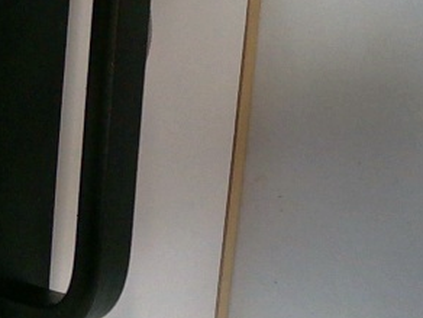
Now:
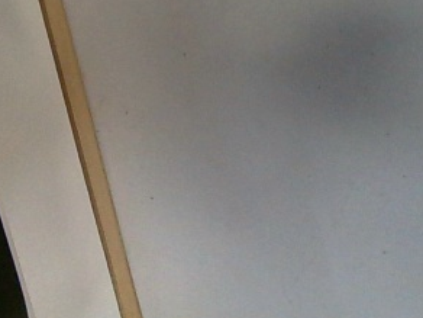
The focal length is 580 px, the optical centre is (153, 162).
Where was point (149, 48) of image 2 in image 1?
[341, 158]
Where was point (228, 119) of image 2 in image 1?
[396, 245]
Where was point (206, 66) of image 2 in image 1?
[392, 191]
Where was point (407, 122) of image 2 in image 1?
out of view
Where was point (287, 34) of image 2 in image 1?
out of view
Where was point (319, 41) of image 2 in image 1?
out of view
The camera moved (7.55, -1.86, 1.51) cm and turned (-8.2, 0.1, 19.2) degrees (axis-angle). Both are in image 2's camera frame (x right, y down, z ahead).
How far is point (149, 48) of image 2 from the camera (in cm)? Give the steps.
In image 1: (341, 158)
Lens distortion: small
With the camera's turn undone = (341, 158) rotated by (8.2, -0.1, -19.2) degrees = (318, 13)
Parallax in x = 318 - 149 = 169 px
Pixels from centre = 318 - 153 = 165 px
Depth = (focal length · move right - pixels from centre · move ahead) / parallax = (580 · 7.55 - 165 · 1.51) / 169 = (4379 - 249.15) / 169 = 4129.85 / 169 = 24.4 cm
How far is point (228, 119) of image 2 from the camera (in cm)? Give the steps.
In image 1: (396, 245)
Lens distortion: small
With the camera's turn undone = (396, 245) rotated by (8.2, -0.1, -19.2) degrees = (395, 79)
Parallax in x = 395 - 228 = 167 px
Pixels from centre = 395 - 153 = 242 px
Depth = (focal length · move right - pixels from centre · move ahead) / parallax = (580 · 7.55 - 242 · 1.51) / 167 = (4379 - 365.42) / 167 = 4013.58 / 167 = 24.0 cm
